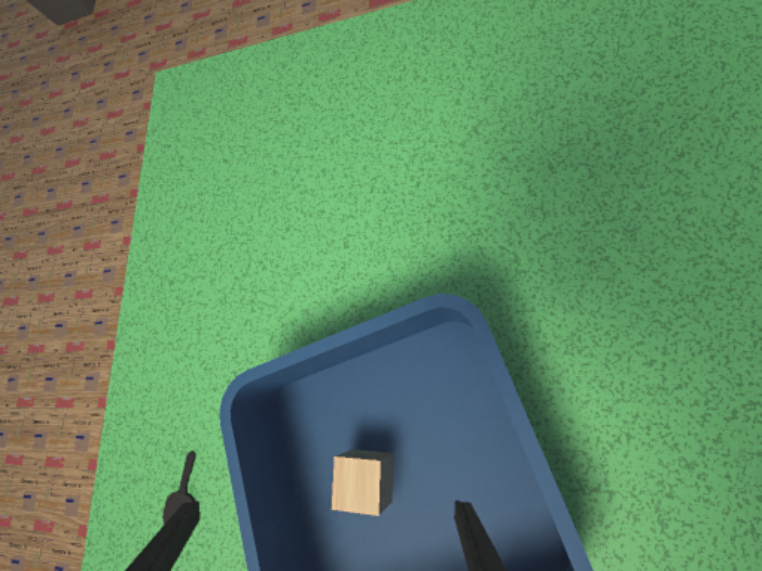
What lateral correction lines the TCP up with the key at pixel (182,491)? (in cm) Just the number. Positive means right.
-13.4

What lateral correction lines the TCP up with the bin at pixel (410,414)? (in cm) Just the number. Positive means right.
3.8

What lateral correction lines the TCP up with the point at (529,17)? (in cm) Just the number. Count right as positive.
13.9

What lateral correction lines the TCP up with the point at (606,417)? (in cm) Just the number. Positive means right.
15.4

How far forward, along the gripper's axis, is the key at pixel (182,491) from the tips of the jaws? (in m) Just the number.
0.184

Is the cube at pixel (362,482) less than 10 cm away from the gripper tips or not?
No.

